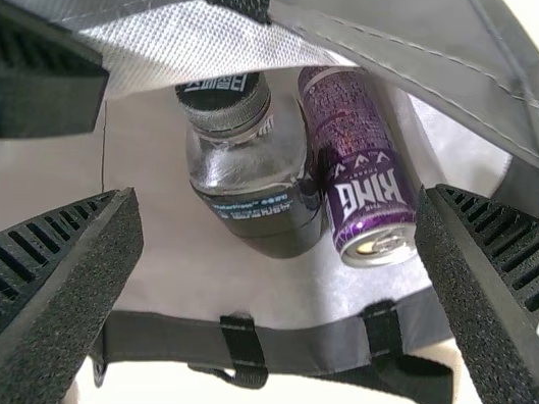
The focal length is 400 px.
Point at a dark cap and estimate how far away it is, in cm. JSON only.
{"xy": [221, 103], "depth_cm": 18.2}
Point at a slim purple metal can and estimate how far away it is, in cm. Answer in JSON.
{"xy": [362, 161], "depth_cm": 24.6}
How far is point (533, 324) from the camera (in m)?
0.064
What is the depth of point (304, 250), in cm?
29.2
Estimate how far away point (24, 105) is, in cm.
9.5
